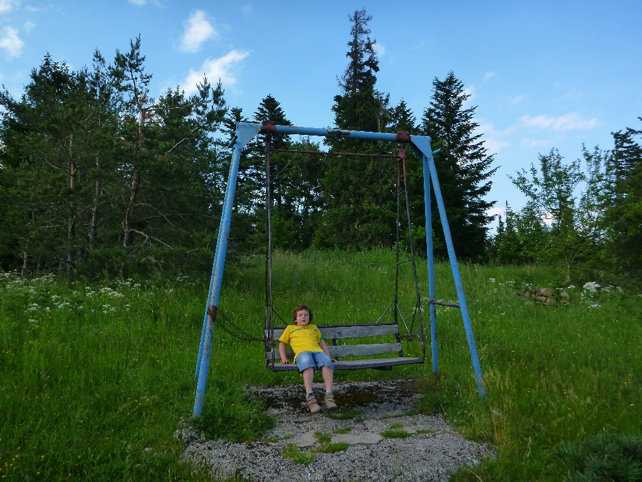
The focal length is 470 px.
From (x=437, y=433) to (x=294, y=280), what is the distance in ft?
23.3

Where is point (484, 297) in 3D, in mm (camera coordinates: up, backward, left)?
(-1194, -9906, -3437)

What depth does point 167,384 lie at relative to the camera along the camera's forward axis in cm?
464

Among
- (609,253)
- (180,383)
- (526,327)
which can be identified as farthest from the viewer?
(609,253)

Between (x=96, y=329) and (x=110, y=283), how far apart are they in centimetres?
287

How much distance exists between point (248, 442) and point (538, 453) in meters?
2.11

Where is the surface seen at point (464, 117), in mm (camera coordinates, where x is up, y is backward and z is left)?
(7844, -29969, -9122)

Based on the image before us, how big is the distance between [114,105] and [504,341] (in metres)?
11.2

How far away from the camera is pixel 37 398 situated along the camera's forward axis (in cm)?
388

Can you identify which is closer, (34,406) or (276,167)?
(34,406)

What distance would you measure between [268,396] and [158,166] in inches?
241

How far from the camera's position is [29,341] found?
5168mm

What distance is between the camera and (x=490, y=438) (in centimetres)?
366

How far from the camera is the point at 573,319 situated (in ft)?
25.4

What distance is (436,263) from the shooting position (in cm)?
1591

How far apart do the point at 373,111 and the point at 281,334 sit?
23487mm

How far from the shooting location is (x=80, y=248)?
10.2 metres

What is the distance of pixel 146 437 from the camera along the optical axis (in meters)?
3.56

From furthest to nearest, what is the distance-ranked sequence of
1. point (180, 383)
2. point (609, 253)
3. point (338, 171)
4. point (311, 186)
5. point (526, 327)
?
point (311, 186)
point (338, 171)
point (609, 253)
point (526, 327)
point (180, 383)

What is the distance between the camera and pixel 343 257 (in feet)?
52.9

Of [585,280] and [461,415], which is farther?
[585,280]

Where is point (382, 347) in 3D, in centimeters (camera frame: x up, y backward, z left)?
(-118, -524, -68)

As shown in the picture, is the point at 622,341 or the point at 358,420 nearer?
the point at 358,420
